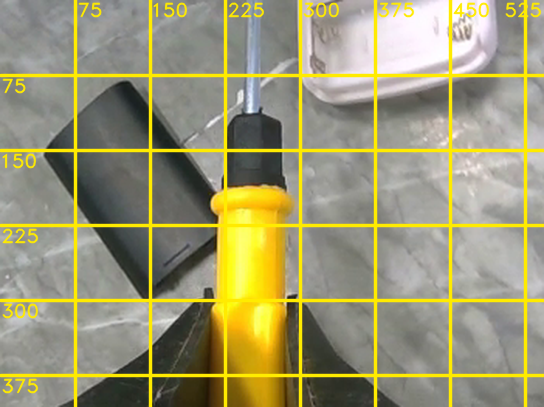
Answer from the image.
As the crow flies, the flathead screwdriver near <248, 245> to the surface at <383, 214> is 6.2 centimetres.
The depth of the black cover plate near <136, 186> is 19.4 centimetres.
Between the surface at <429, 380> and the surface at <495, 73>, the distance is 8.8 centimetres.
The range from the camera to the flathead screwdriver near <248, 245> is 12.7 centimetres.
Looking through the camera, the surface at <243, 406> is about 12.0 centimetres away.
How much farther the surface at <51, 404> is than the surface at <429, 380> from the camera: 3.5 centimetres.
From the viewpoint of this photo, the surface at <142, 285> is 19.2 centimetres away.
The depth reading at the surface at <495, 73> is 17.4 centimetres.
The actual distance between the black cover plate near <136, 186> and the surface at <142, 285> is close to 3.1 centimetres.
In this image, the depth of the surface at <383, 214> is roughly 17.7 centimetres.
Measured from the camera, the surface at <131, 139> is 19.7 centimetres away.
